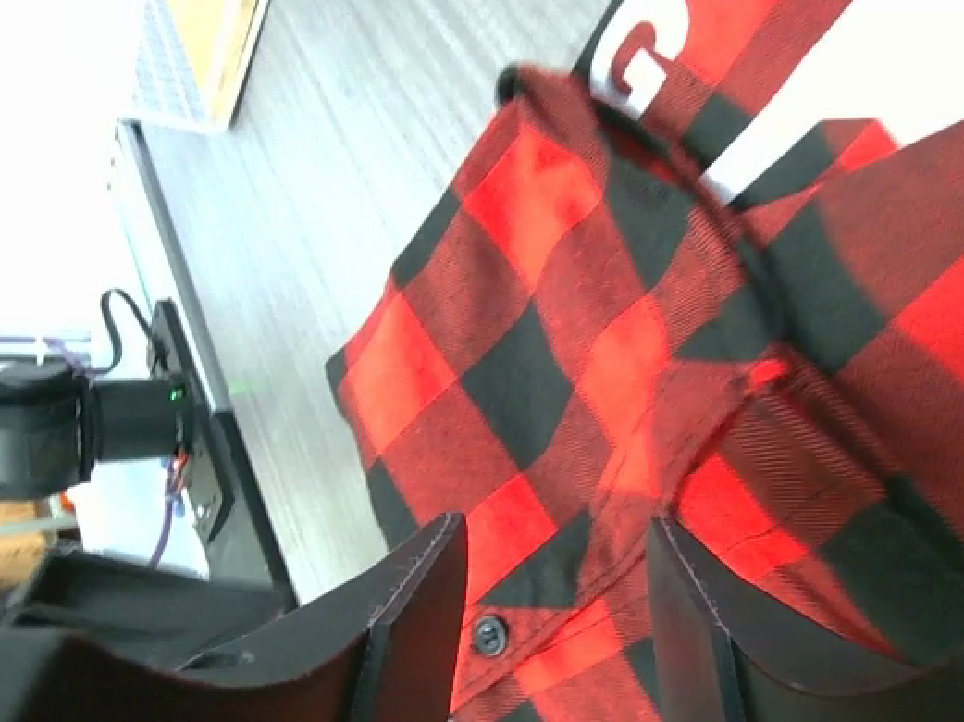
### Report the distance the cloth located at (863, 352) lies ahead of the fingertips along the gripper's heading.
2.9 cm

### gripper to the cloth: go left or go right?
right

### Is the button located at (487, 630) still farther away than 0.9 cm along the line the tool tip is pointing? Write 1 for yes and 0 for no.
1

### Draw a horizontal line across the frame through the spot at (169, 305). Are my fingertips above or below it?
below

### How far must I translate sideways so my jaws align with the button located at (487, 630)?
2.3 cm left

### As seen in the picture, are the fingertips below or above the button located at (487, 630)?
above

